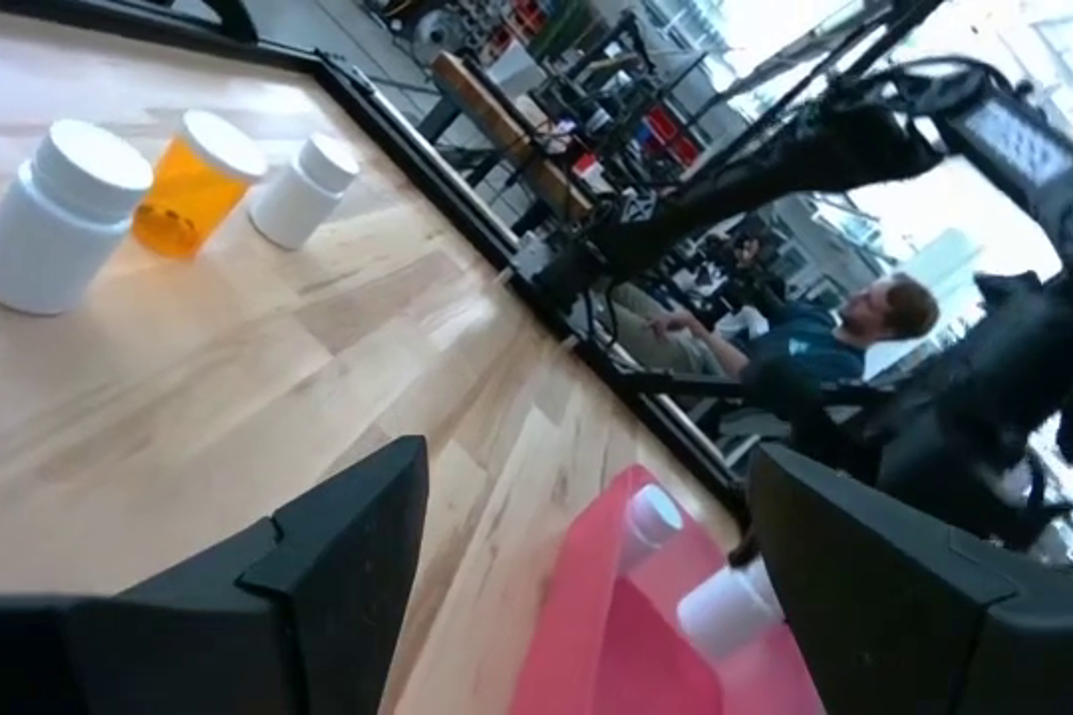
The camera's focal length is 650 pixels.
The white cap at pixel column 227, row 149 is the target; the vertical direction the glossy red-pink basket at pixel column 616, row 676 needs to travel in the image is up.
Horizontal move in the image needed to bring the glossy red-pink basket at pixel column 616, row 676 to the white cap at pixel column 227, row 149: left.
toward the white bottle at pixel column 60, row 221, the camera-relative depth direction for the glossy red-pink basket at pixel column 616, row 676: closer
Moving the white bottle over to the white cap at pixel column 227, row 149 requires a horizontal shift in the frame to the right.
The vertical direction in the picture that takes the glossy red-pink basket at pixel column 616, row 676 to the white bottle is up.
